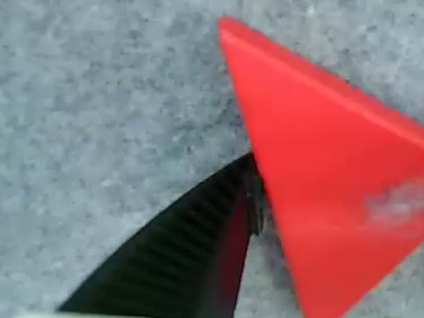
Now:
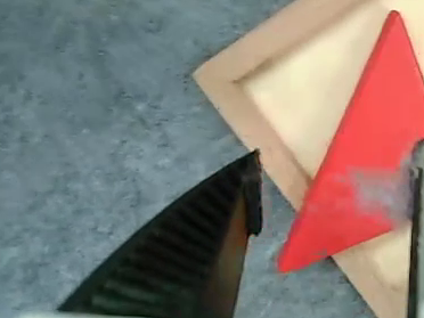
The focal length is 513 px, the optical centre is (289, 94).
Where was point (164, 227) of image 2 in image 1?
on the gripper
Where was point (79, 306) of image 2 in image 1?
on the gripper
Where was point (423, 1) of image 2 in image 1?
out of view
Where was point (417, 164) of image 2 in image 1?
on the gripper
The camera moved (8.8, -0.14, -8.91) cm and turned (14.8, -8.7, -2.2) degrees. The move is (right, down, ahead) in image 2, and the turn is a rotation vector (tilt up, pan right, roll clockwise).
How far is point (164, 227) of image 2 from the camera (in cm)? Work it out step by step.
Same point in image 1: it moves with the camera, so can't triangulate
Depth by eye ≈ 10.1 cm
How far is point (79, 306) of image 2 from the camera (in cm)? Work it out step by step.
Same point in image 1: it moves with the camera, so can't triangulate
Depth by eye ≈ 8.0 cm
